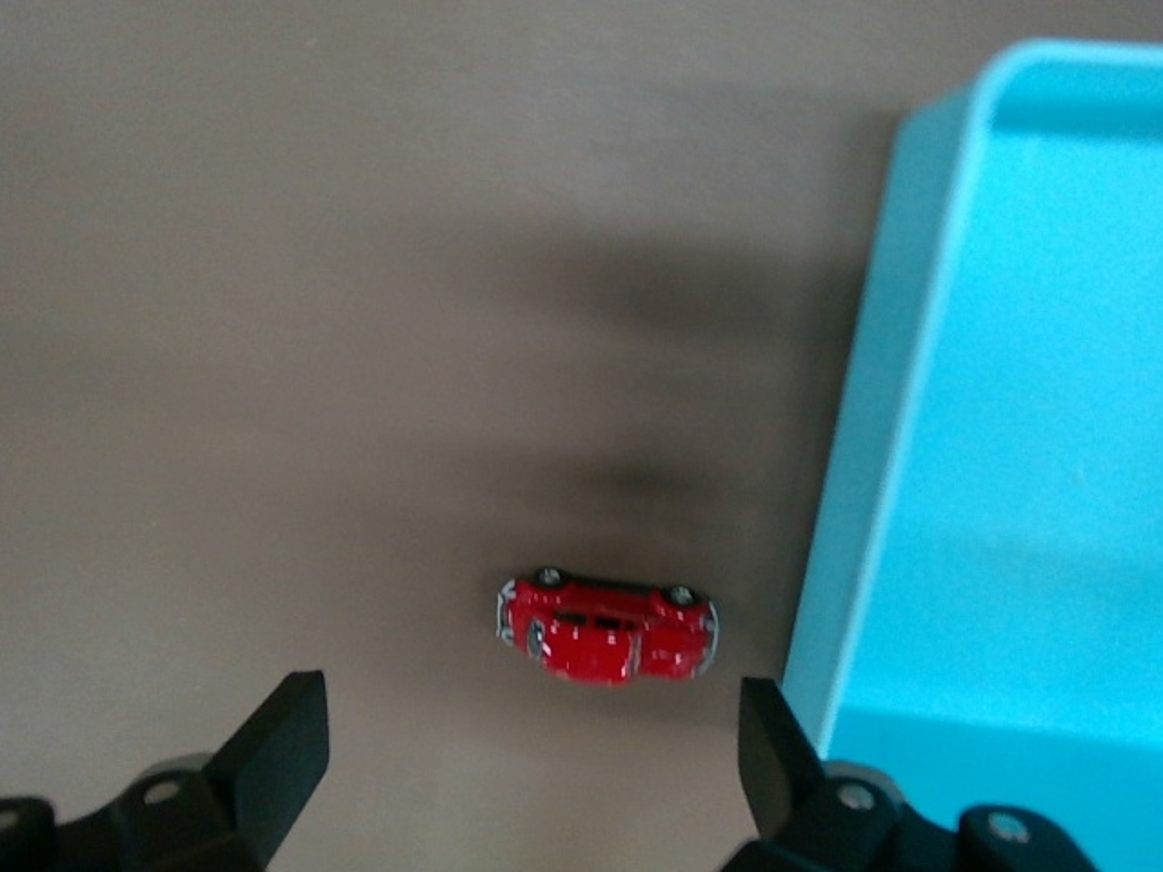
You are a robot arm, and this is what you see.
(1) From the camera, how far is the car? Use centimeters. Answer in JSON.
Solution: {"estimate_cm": 34.7}
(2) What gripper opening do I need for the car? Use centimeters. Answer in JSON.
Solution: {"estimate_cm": 5.2}
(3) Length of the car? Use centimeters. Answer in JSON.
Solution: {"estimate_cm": 11.6}
